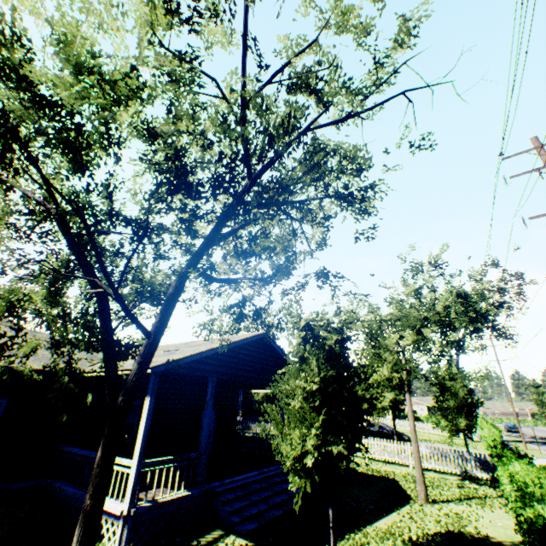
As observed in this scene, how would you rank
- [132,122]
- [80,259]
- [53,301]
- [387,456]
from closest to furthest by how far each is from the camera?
1. [132,122]
2. [80,259]
3. [53,301]
4. [387,456]

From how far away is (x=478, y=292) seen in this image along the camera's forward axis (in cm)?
1244

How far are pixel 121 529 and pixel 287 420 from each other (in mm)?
4931

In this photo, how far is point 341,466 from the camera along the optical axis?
632 cm

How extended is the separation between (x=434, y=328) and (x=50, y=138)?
44.9ft

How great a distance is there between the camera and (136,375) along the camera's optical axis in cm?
341

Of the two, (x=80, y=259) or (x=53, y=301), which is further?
(x=53, y=301)

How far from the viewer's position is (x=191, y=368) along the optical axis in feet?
31.7

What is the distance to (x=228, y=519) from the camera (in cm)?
847

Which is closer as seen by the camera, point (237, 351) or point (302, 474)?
point (302, 474)

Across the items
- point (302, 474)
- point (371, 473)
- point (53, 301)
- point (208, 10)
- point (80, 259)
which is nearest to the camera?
point (208, 10)

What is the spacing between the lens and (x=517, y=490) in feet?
19.9

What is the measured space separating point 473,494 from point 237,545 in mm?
12180

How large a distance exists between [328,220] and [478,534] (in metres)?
11.8

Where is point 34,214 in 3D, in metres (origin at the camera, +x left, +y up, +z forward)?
(3.56, 0.87, 4.07)

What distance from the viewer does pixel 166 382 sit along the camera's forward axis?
553 inches

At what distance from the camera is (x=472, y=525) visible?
942cm

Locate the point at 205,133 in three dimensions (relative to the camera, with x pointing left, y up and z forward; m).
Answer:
(0.82, 1.68, 3.30)

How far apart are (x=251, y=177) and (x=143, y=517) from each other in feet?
30.4

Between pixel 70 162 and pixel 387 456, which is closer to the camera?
pixel 70 162

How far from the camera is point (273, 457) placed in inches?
589

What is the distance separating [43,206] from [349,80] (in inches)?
176

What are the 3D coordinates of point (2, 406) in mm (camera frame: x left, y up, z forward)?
(8945, -4409, 9016)
